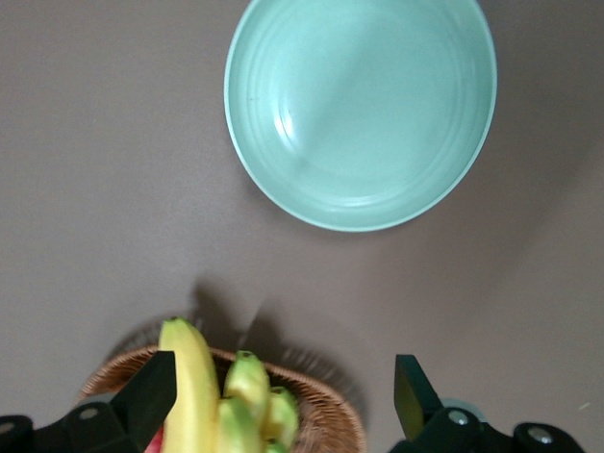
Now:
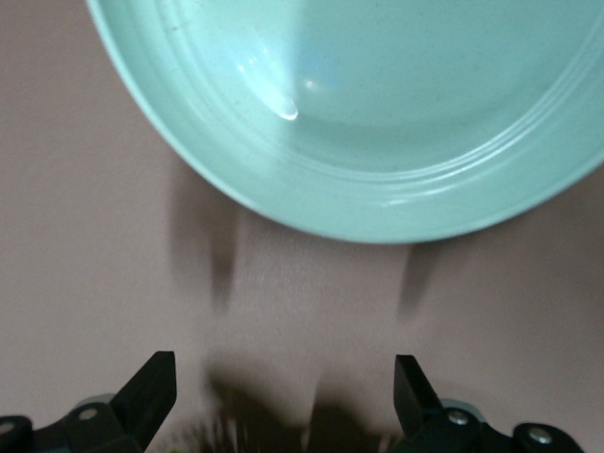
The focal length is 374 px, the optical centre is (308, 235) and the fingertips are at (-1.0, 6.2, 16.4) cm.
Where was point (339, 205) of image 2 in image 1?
[306, 204]
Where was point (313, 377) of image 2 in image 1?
[259, 300]
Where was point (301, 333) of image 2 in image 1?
[261, 271]
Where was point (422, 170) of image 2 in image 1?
[346, 198]
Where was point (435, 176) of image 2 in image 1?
[351, 202]
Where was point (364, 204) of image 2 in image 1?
[317, 207]
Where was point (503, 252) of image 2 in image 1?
[378, 247]
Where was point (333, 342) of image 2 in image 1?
[277, 281]
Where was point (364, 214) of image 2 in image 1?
[316, 211]
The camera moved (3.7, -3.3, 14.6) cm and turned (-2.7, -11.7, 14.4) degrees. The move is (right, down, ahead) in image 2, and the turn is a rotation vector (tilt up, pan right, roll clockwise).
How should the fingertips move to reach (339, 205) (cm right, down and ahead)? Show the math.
Match in image 1: (306, 204)
Lens distortion: small, but the parallax is too slight for a reliable depth
Depth ≈ 14.7 cm
Right of the camera = (x - centre x) * depth / focal length = (339 - 308) * 14.7 / 374 = 1.2 cm
Down from the camera = (y - centre y) * depth / focal length = (205 - 235) * 14.7 / 374 = -1.2 cm
Offset = (right, down, depth) - fingertips = (1.2, -1.2, 14.7) - (-1.0, 6.2, 16.4) = (2.2, -7.4, -1.7) cm
If I closed now, would that point be between the fingertips? no
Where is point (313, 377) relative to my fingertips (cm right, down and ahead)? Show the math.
Match in image 1: (259, 300)
Lens distortion: small
With the camera's turn undone = (259, 300) rotated by (2.7, 11.7, -14.4) degrees = (350, 283)
Disparity in y = 283 - 377 = -94 px
Pixels from centre = 283 - 235 = 48 px
Depth = (focal length * move down - pixels from centre * move ahead) / disparity = (374 * (-3.3) - 48 * 14.6) / (-94) = (-1234.2 - 700.8) / (-94) = -1935 / (-94) = 20.6 cm
Right of the camera = (x - centre x) * depth / focal length = (313 - 308) * 20.6 / 374 = 0.3 cm
Down from the camera = (y - centre y) * depth / focal length = (377 - 235) * 20.6 / 374 = 7.8 cm
Offset = (right, down, depth) - fingertips = (0.3, 7.8, 20.6) - (-1.0, 6.2, 16.4) = (1.3, 1.6, 4.2) cm
If I closed now, would that point be between the fingertips? no
